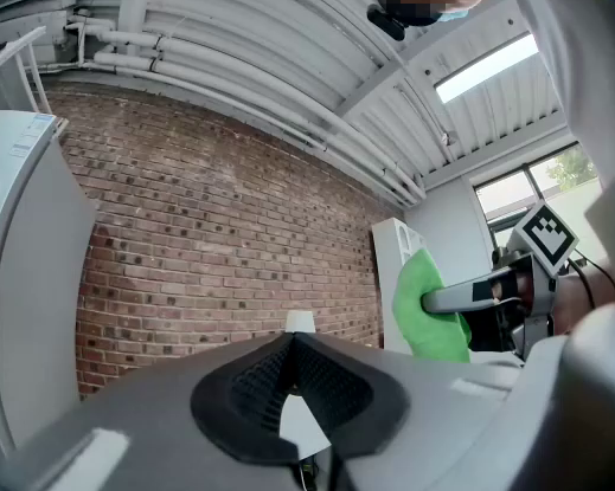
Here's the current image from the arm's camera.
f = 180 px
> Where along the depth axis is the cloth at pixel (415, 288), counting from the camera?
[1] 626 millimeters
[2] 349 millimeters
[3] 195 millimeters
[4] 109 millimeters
[3]
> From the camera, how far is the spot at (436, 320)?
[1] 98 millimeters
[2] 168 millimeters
[2]
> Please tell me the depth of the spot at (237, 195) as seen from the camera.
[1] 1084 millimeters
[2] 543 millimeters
[1]
